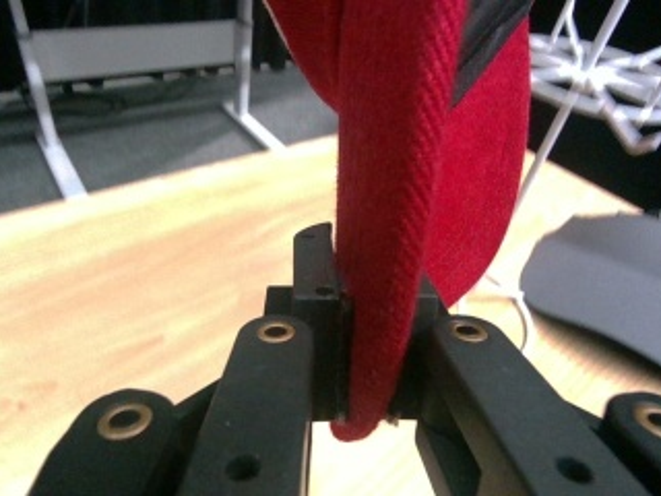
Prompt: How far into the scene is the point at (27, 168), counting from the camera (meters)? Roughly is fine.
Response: Maybe 1.42 m.

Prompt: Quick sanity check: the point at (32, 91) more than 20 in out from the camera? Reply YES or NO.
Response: YES

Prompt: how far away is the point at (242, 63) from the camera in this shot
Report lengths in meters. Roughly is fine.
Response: Around 1.75 m.

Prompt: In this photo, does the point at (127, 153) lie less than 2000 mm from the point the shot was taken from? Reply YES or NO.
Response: YES

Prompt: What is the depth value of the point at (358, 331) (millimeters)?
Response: About 82 mm.

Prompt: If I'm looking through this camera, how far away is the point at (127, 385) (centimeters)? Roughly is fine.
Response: Its depth is about 28 cm.

